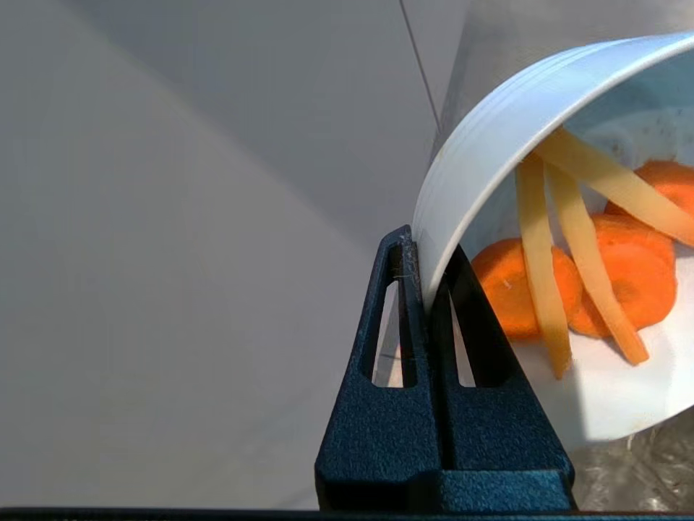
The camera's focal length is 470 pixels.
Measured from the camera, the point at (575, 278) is 0.151 m away.
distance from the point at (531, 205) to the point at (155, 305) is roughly 0.144 m
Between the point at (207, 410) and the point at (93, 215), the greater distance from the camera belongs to the point at (207, 410).
